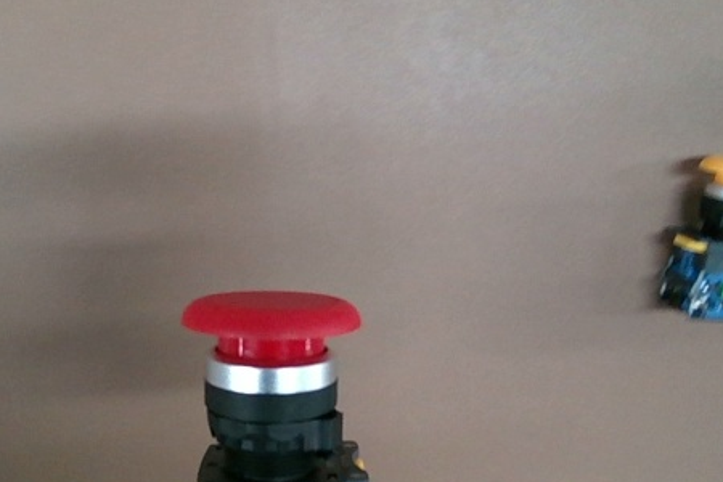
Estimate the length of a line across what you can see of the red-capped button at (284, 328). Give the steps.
Actual span: about 4.0 cm
Endpoints: (188, 328), (357, 328)
Apparent span = 357 - 188 = 169 px
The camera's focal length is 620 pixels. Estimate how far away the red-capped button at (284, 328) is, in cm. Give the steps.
Depth = focal length * actual span / apparent span = 620 * 4.0 / 169 = 14.7 cm
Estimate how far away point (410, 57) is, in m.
0.288
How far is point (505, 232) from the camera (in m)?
0.314
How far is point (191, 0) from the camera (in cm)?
27.7
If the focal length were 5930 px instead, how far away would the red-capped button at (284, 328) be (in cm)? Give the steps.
Depth = focal length * actual span / apparent span = 5930 * 4.0 / 169 = 140.4 cm
